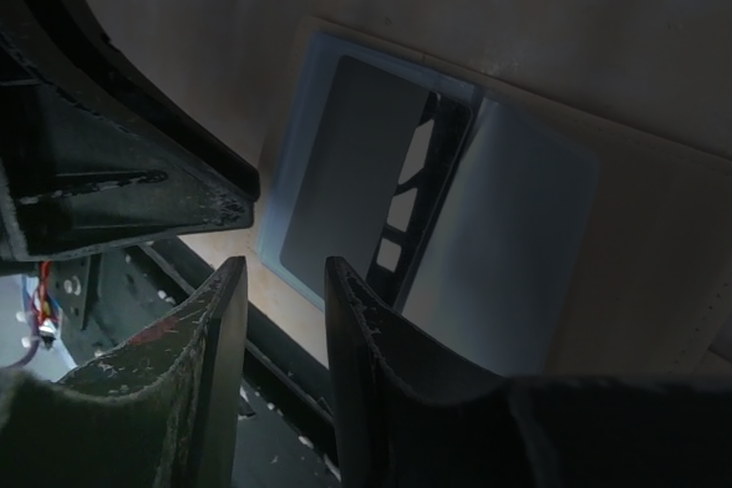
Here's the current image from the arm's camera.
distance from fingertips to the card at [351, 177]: 0.063 m
